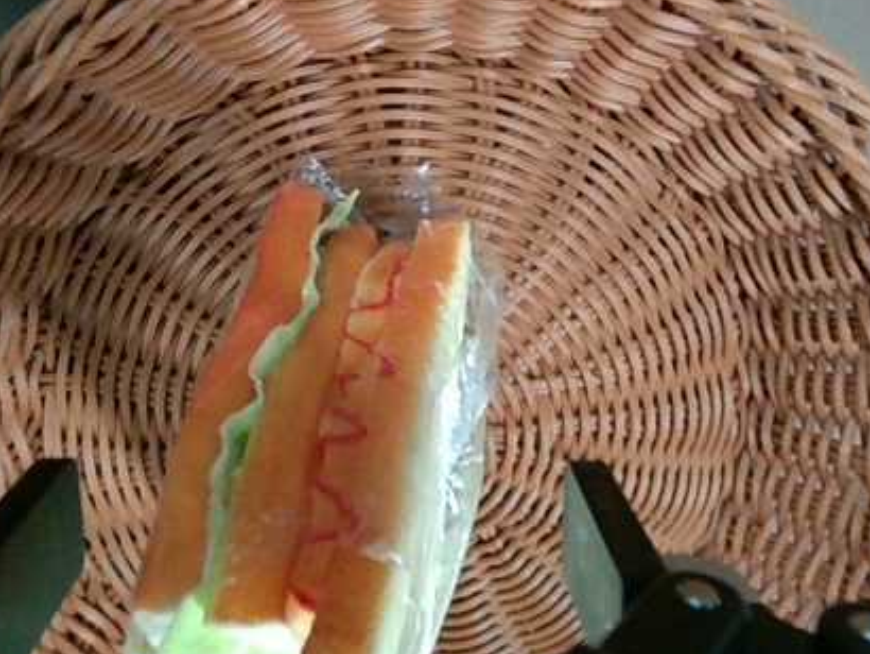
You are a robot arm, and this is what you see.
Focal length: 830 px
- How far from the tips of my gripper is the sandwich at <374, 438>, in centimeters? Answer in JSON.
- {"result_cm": 1.8}
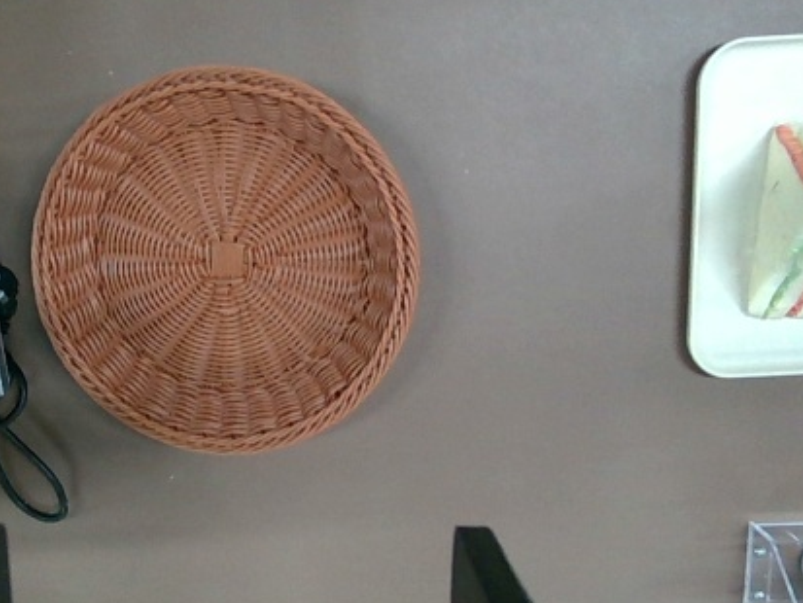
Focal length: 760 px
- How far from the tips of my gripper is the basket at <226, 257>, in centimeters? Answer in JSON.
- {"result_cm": 44.9}
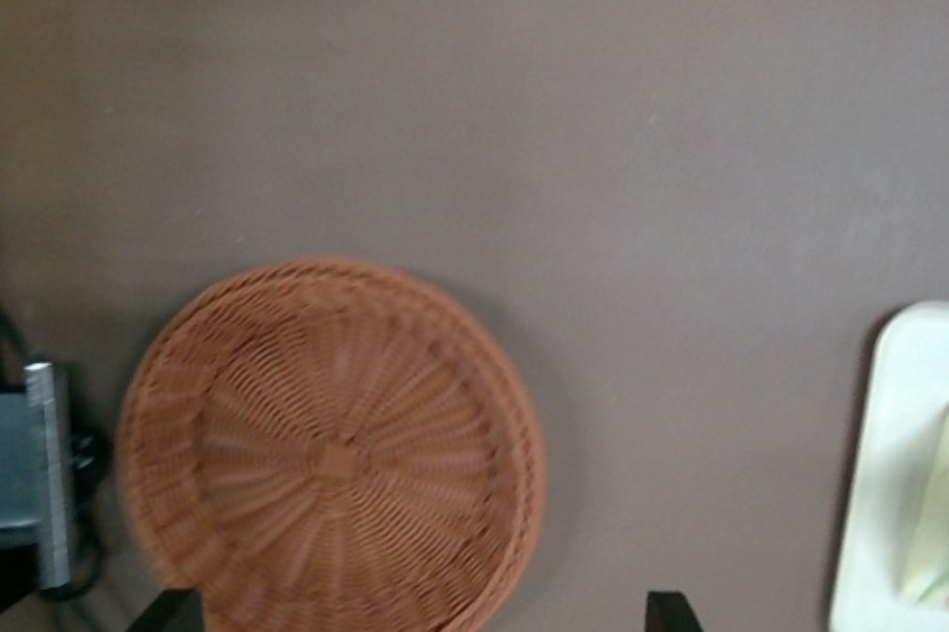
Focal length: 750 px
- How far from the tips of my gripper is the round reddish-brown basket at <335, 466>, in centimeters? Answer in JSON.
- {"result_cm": 39.3}
